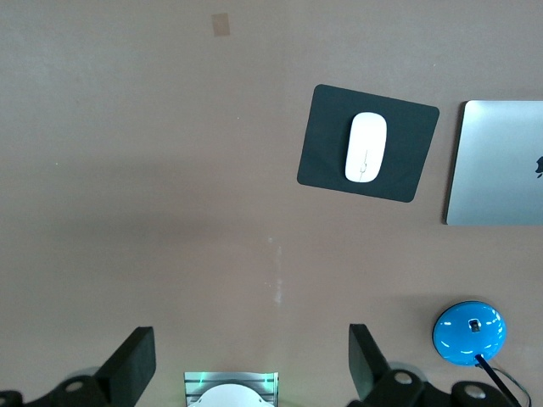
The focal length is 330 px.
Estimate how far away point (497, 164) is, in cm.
55.2
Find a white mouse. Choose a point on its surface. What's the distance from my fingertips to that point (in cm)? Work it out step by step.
Where the fingertips would meet: at (253, 331), depth ≈ 16.4 cm
White mouse: at (368, 129), depth ≈ 51.6 cm
Ahead = object depth − fingertip depth = 51.6 − 16.4 = 35.2 cm
Right of the fingertips ≈ 15.9 cm
Down from the fingertips ≈ -18.5 cm
Distance = √(ahead² + right² + down²) = √(35.2² + 15.9² + (-18.5)²) = 42.8 cm
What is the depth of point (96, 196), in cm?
55.7
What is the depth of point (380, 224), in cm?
58.4
